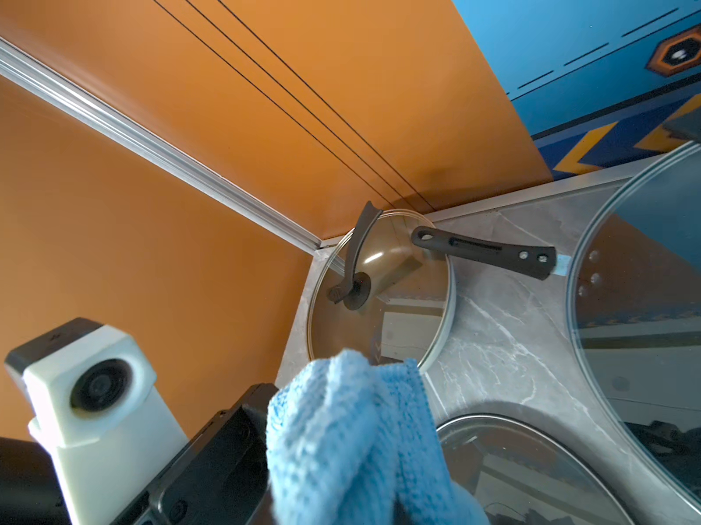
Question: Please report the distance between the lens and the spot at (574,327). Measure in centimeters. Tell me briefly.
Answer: The camera is separated from the spot at (574,327) by 28.8 cm.

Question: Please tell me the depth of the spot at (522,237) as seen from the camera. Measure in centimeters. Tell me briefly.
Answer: The range from the camera to the spot at (522,237) is 44.9 cm.

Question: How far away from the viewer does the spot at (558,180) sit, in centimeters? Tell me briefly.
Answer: The distance from the camera to the spot at (558,180) is 46.0 cm.

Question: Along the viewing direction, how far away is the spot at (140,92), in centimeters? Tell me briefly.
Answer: Looking through the camera, the spot at (140,92) is about 51.4 cm away.

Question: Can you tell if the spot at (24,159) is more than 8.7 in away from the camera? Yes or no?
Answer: yes

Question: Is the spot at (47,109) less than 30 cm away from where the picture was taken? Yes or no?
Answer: no

